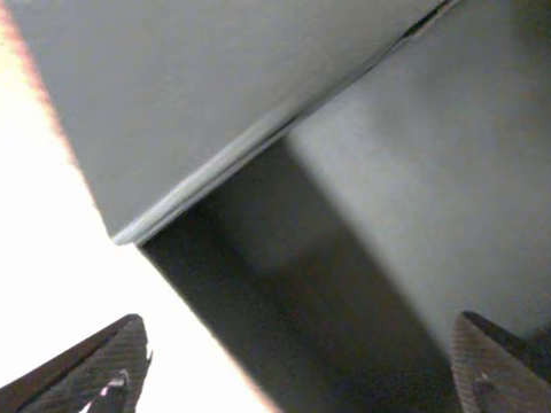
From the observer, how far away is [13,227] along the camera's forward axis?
0.764 feet

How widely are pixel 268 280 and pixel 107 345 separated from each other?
14.5 centimetres

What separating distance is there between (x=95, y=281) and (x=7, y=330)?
0.076m

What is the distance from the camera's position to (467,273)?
0.206 meters

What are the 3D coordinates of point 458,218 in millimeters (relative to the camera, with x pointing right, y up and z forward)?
(101, -7, 199)

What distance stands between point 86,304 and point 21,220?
0.210ft

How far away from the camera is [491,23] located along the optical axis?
17.3 centimetres

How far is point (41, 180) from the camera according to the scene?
22.3cm

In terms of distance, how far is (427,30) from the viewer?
0.581ft

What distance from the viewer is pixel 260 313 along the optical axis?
0.203 meters

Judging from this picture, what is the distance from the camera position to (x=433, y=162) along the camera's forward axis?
19.3 cm

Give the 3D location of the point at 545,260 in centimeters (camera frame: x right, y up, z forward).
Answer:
(15.1, -3.1, 19.9)

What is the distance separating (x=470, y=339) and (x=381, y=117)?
0.444 ft

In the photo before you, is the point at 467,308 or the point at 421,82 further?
the point at 467,308

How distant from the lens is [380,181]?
0.199 m

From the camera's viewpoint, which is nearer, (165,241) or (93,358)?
(93,358)

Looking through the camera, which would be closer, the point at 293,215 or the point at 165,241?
the point at 165,241

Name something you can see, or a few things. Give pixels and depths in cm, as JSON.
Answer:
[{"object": "small screw", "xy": [116, 379], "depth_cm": 8.5}]
